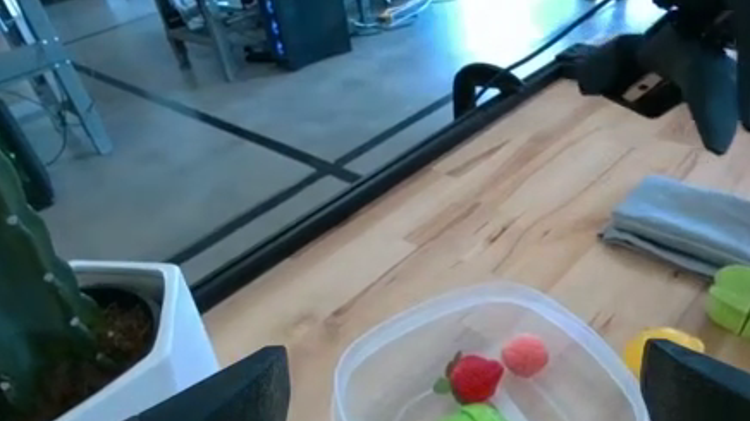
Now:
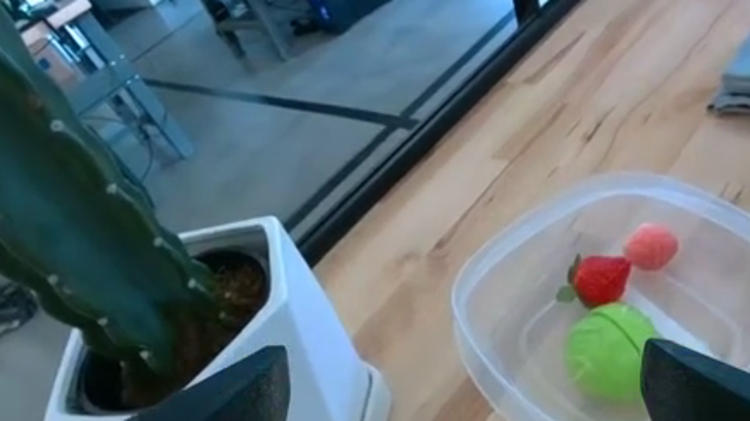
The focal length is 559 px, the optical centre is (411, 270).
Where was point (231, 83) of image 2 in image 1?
[169, 91]
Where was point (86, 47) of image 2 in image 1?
[18, 17]
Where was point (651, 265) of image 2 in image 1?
[522, 372]
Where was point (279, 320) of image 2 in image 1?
[158, 375]
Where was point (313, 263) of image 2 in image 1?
[208, 309]
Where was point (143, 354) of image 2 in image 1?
[3, 386]
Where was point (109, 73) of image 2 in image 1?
[37, 50]
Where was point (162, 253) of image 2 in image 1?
[50, 288]
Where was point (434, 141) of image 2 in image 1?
[357, 207]
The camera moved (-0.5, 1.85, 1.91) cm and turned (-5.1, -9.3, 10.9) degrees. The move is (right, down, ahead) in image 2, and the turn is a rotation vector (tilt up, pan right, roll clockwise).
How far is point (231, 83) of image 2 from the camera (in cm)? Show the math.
In image 1: (169, 91)
Lens distortion: small
With the camera's turn undone = (169, 91) rotated by (5.1, 9.3, -10.9) degrees = (232, 87)
Disparity in y = 87 − 83 = 4 px, too small to triangulate
Depth ≈ 375.4 cm
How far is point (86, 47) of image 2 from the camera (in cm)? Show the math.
In image 1: (18, 17)
Lens distortion: small
With the camera's turn undone = (18, 17) rotated by (5.1, 9.3, -10.9) degrees = (88, 51)
Disparity in y = 51 − 47 = 4 px, too small to triangulate
Depth ≈ 257.0 cm
